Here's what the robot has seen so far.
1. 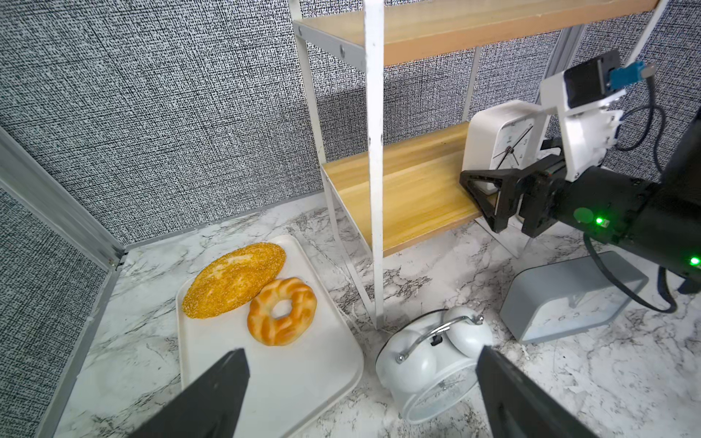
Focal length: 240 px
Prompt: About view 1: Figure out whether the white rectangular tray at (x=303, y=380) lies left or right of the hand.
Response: Left, no doubt.

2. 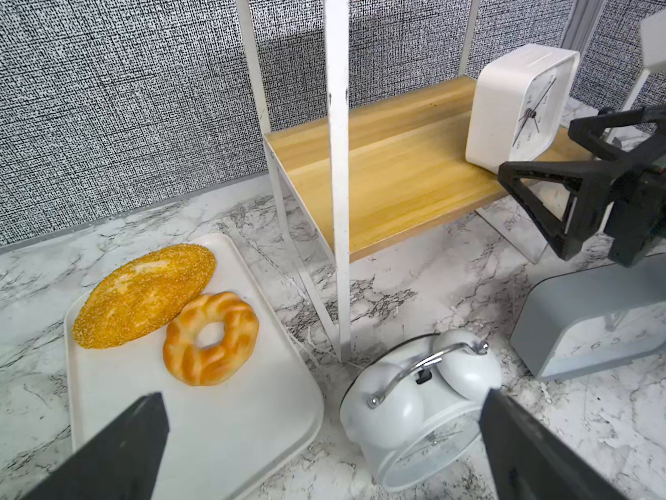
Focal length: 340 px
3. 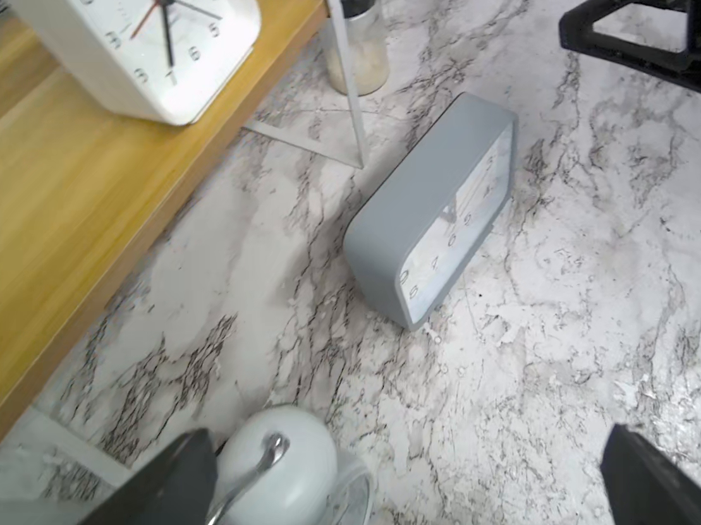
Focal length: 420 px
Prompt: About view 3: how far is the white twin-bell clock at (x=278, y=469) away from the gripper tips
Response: Around 3.6 in, I'd say.

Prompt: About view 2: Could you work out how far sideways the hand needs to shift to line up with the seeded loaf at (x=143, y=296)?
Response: About 7.7 in to the left.

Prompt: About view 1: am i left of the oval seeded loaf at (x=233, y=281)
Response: no

